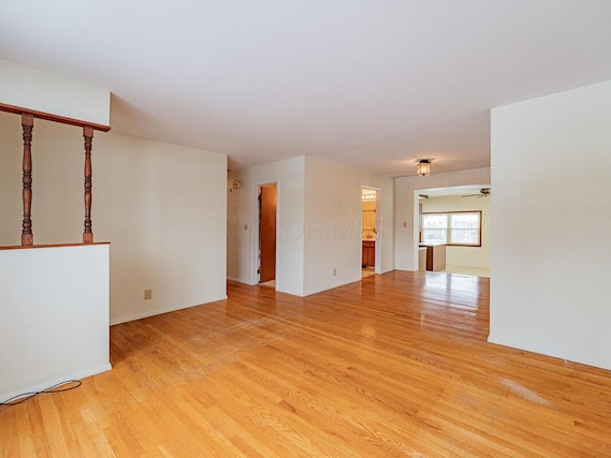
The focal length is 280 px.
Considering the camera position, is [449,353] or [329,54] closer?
[329,54]

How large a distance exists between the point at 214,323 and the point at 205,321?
6.2 inches

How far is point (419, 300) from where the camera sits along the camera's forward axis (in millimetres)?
4351

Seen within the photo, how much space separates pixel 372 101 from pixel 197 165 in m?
2.83

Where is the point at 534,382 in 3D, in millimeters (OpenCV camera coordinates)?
(1767, 1184, 2085)

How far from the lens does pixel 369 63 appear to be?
1.99 meters

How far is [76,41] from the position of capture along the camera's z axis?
182 centimetres

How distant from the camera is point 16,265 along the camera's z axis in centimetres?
205

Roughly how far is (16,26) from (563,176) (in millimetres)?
4136

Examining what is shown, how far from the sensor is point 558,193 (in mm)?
2455

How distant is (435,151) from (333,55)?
304 centimetres

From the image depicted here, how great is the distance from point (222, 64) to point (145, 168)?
231 centimetres

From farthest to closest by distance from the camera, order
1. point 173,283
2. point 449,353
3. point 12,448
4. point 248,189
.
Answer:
point 248,189 > point 173,283 > point 449,353 > point 12,448

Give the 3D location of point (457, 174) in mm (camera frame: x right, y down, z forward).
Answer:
(3353, -1200, 5992)

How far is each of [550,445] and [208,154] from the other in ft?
15.5

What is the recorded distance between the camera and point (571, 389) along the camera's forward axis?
1982mm

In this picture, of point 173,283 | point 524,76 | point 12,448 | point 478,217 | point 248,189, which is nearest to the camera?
point 12,448

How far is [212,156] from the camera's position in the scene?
14.6 ft

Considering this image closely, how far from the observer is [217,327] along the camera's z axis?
331 centimetres

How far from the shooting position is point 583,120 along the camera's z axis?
7.64 feet

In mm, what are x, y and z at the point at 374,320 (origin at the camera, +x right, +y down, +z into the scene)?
(882, 1162, 3519)

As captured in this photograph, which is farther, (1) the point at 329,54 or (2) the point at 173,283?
(2) the point at 173,283

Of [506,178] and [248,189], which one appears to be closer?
[506,178]
